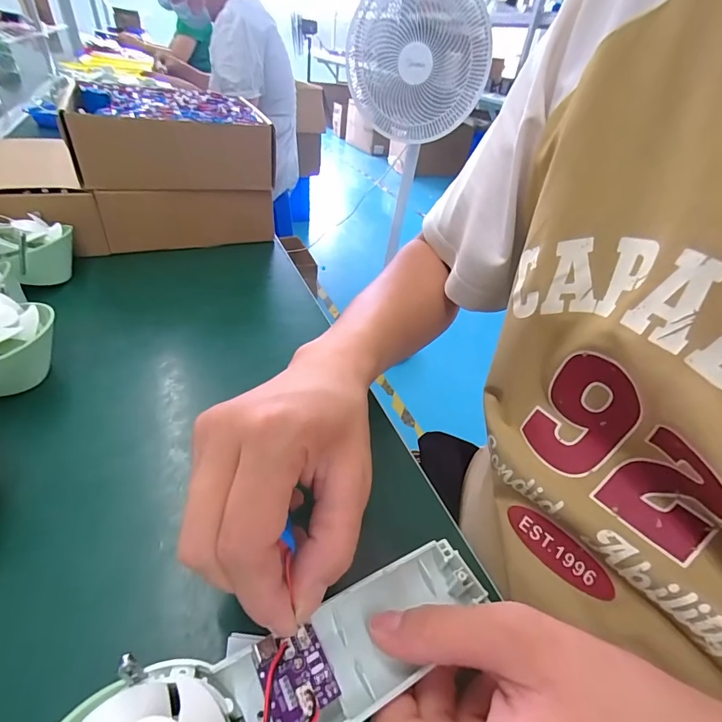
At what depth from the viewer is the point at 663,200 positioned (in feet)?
0.608

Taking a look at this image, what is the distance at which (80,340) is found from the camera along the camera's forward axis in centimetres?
35.1

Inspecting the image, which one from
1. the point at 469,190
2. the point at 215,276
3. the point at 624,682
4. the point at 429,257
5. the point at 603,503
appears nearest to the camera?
the point at 624,682

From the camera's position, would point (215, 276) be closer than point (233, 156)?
No

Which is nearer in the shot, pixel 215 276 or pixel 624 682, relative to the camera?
pixel 624 682

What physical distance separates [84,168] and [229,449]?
406 mm

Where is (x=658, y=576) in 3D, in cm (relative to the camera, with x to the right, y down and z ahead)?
(14.7, 10.7, 19.4)

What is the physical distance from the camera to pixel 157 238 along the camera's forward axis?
1.541 ft

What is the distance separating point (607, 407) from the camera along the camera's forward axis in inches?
8.93

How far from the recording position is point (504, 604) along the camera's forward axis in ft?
0.522

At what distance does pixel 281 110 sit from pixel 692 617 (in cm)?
178.0

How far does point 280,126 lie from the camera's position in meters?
1.556

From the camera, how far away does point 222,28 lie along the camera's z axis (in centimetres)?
129.8

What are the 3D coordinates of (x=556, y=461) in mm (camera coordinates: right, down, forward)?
(124, 64, 249)

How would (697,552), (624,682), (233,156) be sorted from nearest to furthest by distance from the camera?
(624,682), (697,552), (233,156)

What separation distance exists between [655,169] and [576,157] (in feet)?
0.117

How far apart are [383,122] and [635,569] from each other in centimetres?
115.9

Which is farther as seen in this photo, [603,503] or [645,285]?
[603,503]

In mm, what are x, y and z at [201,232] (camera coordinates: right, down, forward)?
(-198, -160, 487)

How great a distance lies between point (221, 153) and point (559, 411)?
425 mm

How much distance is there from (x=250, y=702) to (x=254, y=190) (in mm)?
478

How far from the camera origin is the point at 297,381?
0.190 m

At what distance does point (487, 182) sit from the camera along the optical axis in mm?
271
